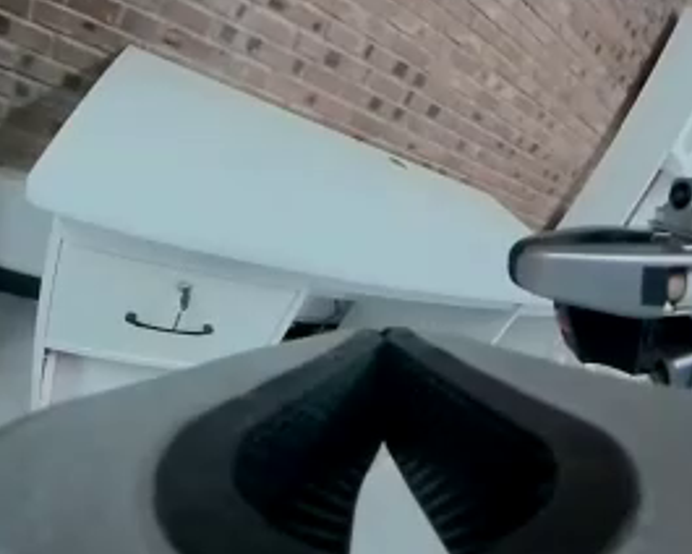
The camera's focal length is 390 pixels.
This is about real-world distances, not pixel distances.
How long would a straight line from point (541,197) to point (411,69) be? Approximately 979 millimetres
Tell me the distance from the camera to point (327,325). Approximately 1436 millimetres
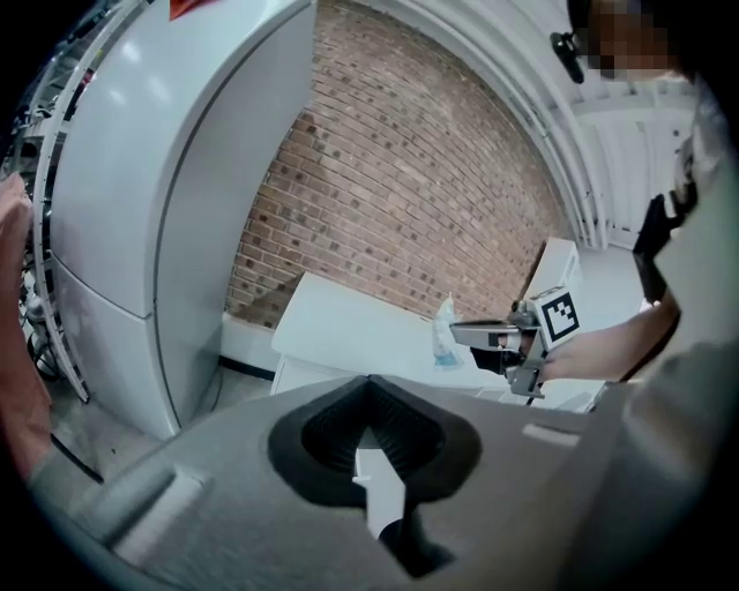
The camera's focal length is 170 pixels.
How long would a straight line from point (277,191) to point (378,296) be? Approximately 757 millimetres
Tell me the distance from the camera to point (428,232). Approximately 957 millimetres
